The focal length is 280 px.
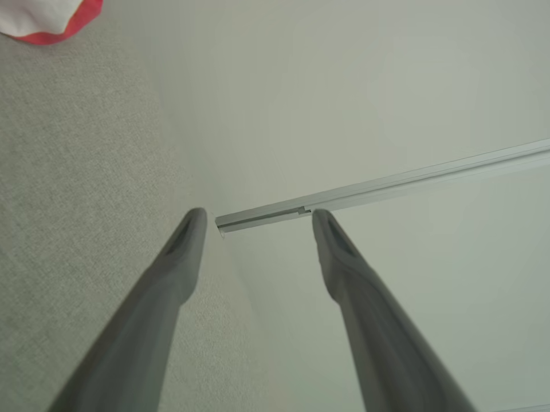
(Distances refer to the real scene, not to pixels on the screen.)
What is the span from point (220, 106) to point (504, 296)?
0.96 metres

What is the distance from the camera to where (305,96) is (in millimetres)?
633

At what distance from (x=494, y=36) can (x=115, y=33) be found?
703 millimetres

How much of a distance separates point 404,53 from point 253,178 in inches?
17.39

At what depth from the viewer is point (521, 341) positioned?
0.92 meters

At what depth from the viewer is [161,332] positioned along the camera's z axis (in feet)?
0.22

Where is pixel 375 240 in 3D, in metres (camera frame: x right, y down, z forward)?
(0.281, 0.095, 0.792)

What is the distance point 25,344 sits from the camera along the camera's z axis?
0.467ft

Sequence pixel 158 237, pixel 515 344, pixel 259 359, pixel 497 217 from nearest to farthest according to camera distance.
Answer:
pixel 158 237, pixel 259 359, pixel 497 217, pixel 515 344

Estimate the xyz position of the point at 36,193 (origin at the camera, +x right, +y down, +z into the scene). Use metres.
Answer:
(-0.147, -0.008, 0.166)

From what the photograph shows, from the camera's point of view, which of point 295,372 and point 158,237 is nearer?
point 158,237

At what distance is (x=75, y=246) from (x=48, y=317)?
0.05 m

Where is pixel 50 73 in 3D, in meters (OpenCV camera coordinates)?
(-0.166, -0.098, 0.194)

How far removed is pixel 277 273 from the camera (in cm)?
85.9

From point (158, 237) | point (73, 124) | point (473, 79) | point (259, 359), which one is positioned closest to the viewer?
point (73, 124)

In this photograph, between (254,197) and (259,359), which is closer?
(259,359)

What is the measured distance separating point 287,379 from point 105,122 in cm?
108.6

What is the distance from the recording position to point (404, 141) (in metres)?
0.67

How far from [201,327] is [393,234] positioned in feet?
2.04

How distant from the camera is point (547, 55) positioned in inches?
21.85

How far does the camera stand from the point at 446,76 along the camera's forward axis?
602 millimetres

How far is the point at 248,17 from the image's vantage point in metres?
0.57
